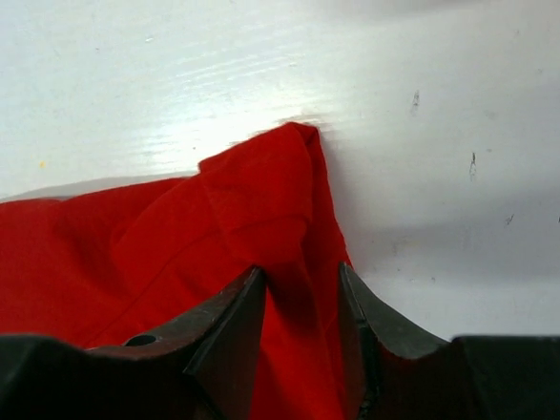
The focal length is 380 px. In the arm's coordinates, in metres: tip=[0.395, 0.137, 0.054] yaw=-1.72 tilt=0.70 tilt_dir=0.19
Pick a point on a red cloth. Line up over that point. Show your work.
Red cloth: at (100, 266)
Going straight down, the gripper lands at: (316, 256)
Error right in the image ≈ -0.127 m
Error up in the image ≈ -0.017 m
Image right, in the arm's axes = (cos(yaw), sin(yaw)) = (cos(-1.72), sin(-1.72)) = (-0.149, -0.989)
Image up, in the arm's axes = (-sin(yaw), cos(yaw)) = (0.989, -0.149)
Move = error right * image right + error up * image up = -0.127 * (-0.149, -0.989) + (-0.017) * (0.989, -0.149) = (0.002, 0.128) m
Goal = tip + move = (0.395, 0.137) + (0.002, 0.128) = (0.397, 0.265) m
Length of the move = sqrt(0.002^2 + 0.128^2) = 0.128 m
Lined up already (within 0.02 m)? 0.128 >= 0.02, so no
